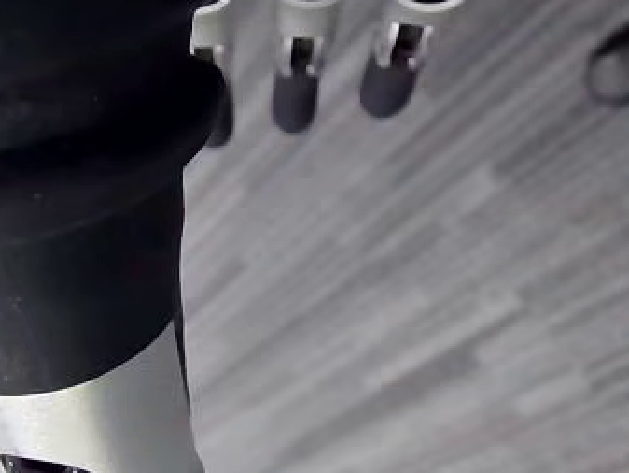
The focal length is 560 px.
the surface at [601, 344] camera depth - 552 mm
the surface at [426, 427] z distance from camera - 642 mm
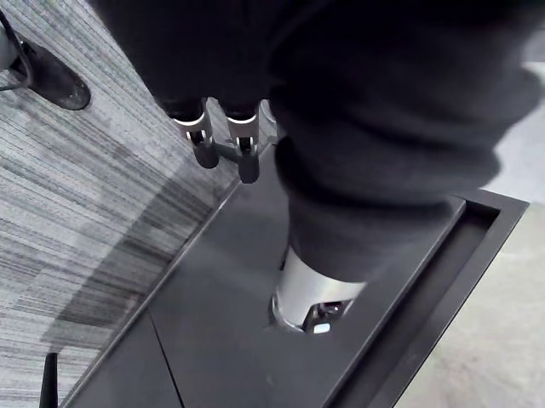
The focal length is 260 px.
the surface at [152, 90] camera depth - 83 mm
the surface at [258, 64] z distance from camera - 62 mm
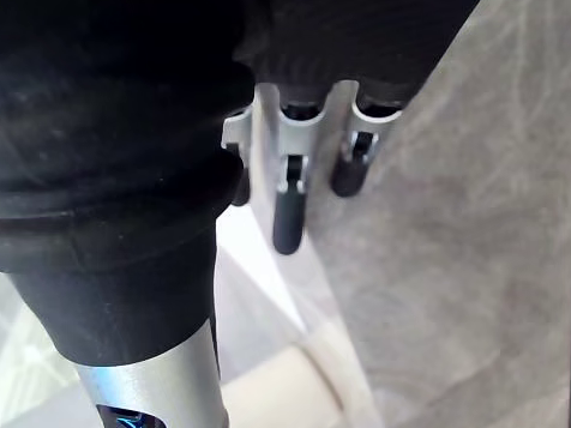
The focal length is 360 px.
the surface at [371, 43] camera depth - 82 mm
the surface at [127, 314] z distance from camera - 60 mm
